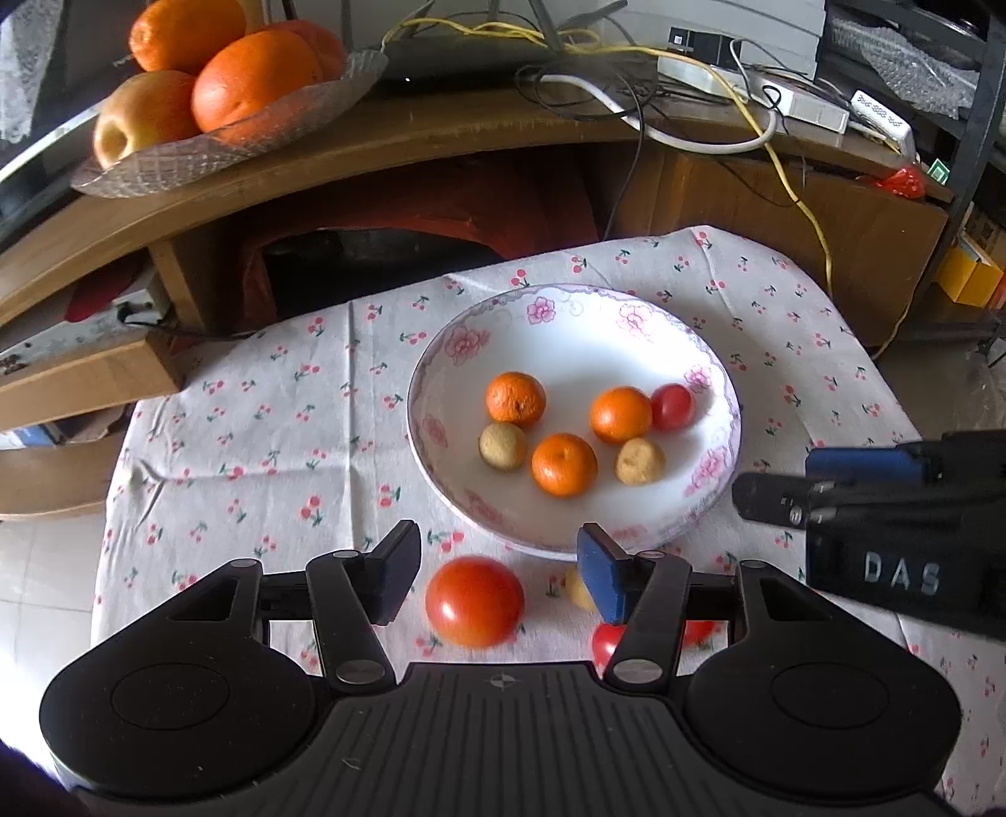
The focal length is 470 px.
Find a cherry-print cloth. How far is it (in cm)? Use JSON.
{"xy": [281, 457], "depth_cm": 26.8}
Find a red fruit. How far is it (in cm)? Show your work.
Position in the image: (672, 401)
Edge pixels: (670, 384), (675, 430)
Size in the image = √((675 − 670)² + (430 − 384)²) = 46 px
Real size ≈ 2.6 cm
Distance from the camera = focal length × real size ÷ size in the image = 470 × 2.6 ÷ 46 = 26.6 cm
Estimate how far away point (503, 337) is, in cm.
30.0
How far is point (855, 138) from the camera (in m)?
0.376
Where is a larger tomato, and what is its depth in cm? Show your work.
Position in the image: (473, 597)
Edge pixels: (425, 602), (524, 602)
Size in the image = 524 − 425 = 99 px
Real size ≈ 4.2 cm
Distance from the camera = focal length × real size ÷ size in the image = 470 × 4.2 ÷ 99 = 19.9 cm
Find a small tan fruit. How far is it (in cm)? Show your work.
Position in the image: (641, 460)
Edge pixels: (629, 484), (651, 442)
Size in the image = √((651 − 629)² + (484 − 442)²) = 47 px
Real size ≈ 2.4 cm
Distance from the camera = focal length × real size ÷ size in the image = 470 × 2.4 ÷ 47 = 24.0 cm
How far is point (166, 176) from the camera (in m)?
0.192
